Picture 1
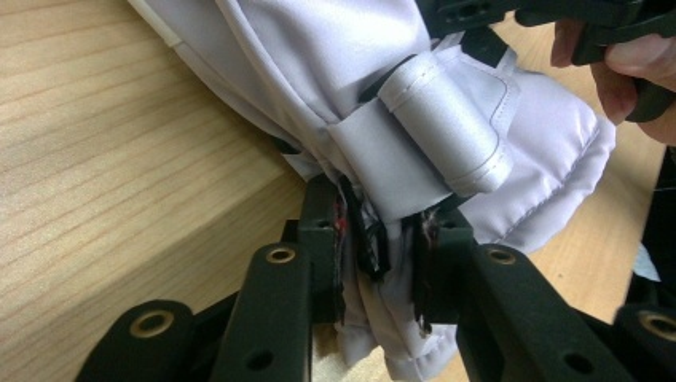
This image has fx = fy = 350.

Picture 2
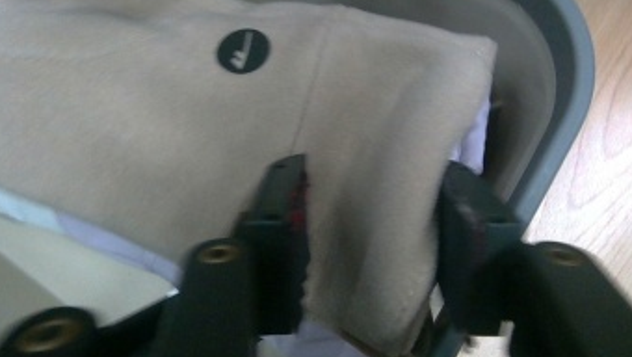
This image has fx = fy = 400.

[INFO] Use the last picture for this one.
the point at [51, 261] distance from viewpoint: 20.1 cm
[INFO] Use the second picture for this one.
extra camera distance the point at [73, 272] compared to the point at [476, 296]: 12.7 cm
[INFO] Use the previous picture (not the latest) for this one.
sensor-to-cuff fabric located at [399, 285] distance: 8.9 cm
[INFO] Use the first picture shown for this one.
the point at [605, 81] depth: 16.2 cm
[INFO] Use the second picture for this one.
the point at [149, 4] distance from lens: 10.9 cm
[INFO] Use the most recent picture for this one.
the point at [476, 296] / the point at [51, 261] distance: 20.5 cm
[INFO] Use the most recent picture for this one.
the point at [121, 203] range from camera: 9.0 cm
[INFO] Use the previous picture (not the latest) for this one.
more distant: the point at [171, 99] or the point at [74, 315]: the point at [171, 99]
